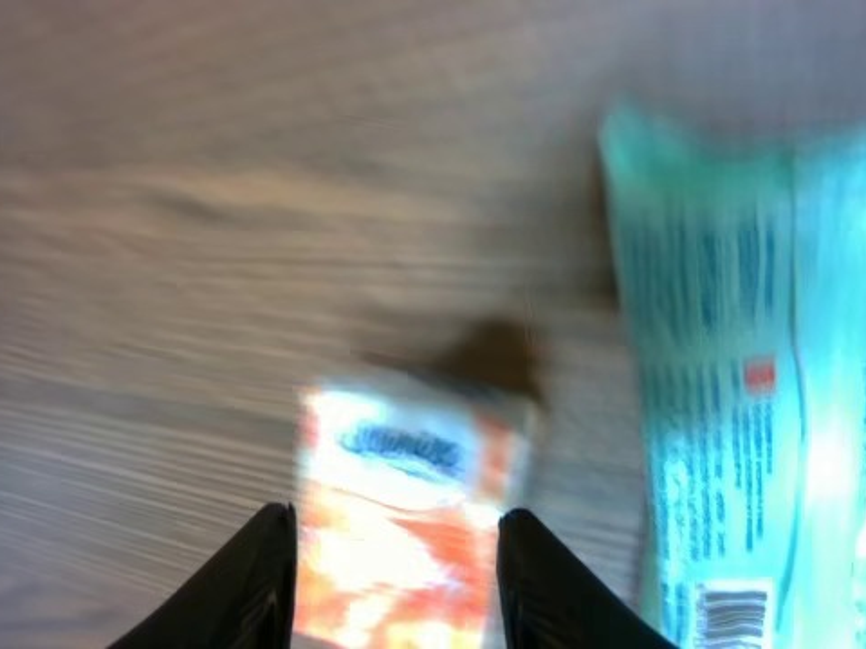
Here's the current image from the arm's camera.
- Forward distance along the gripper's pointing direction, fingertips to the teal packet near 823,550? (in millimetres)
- 18 millimetres.
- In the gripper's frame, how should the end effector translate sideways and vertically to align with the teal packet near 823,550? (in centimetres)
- Right: 8.7 centimetres, then down: 2.2 centimetres.
